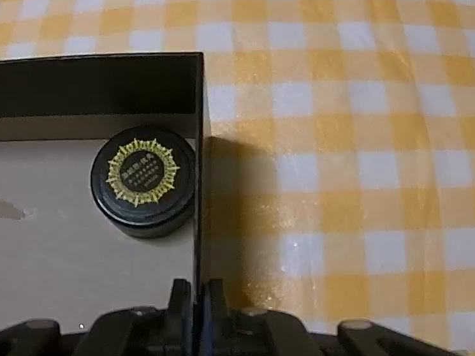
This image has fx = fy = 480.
- the gold emblem physical width: 2.6 centimeters
- est. distance the yellow checked cloth located at [458, 142] to the gold emblem located at [143, 180]: 14.8 centimeters
- the yellow checked cloth vs the gold emblem nearer: the gold emblem
